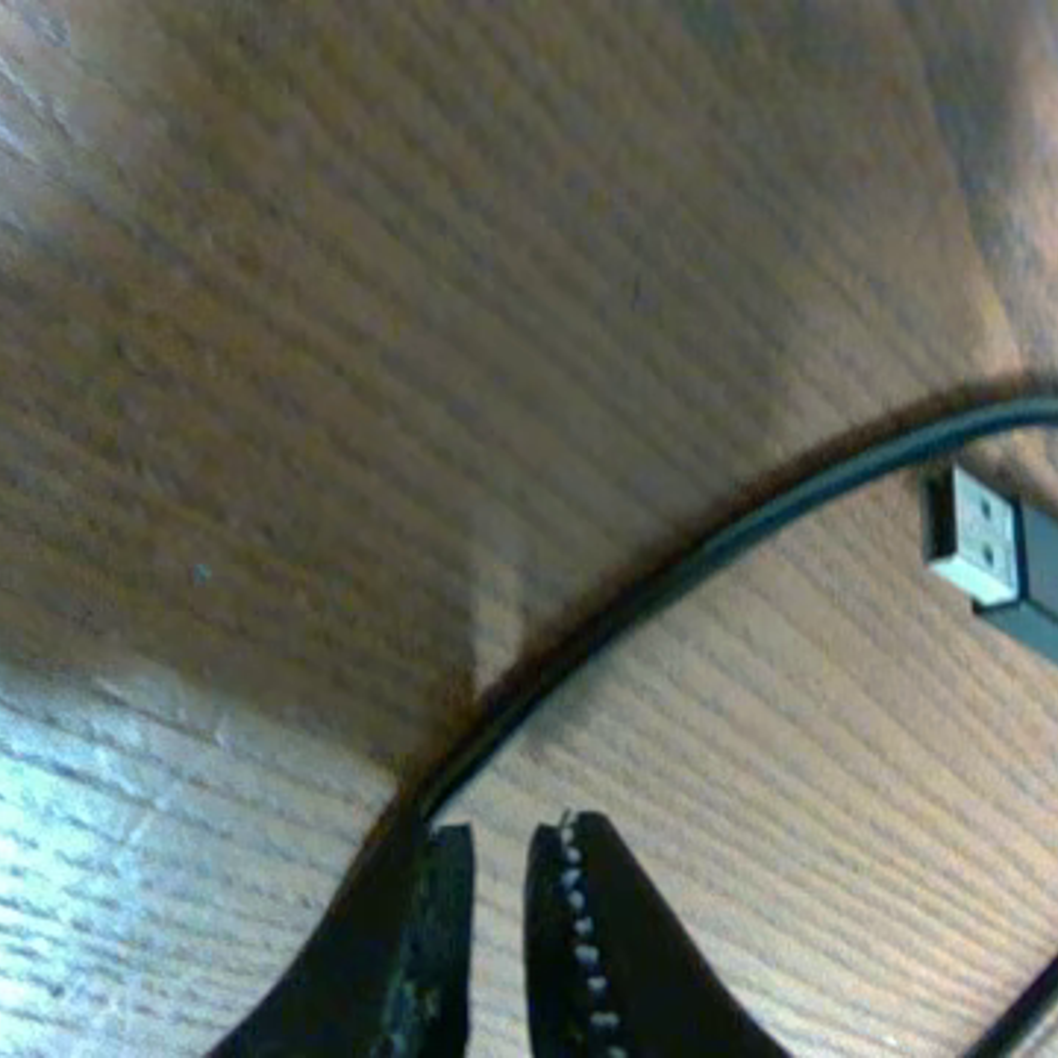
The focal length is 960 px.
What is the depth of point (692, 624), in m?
0.109
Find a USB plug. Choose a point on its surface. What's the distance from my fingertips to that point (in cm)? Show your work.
Where the fingertips would meet: at (492, 868), depth: about 9.5 cm
USB plug: at (1006, 553), depth: about 11.7 cm
Ahead = object depth - fingertip depth = 11.7 - 9.5 = 2.2 cm
Right of the fingertips: about 6.3 cm
Down from the fingertips: about -3.1 cm
Total distance = sqrt(ahead^2 + right^2 + down^2) = sqrt(2.2^2 + 6.3^2 + (-3.1)^2) = 7.4 cm
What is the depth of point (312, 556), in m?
0.090
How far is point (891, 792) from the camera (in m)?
0.136
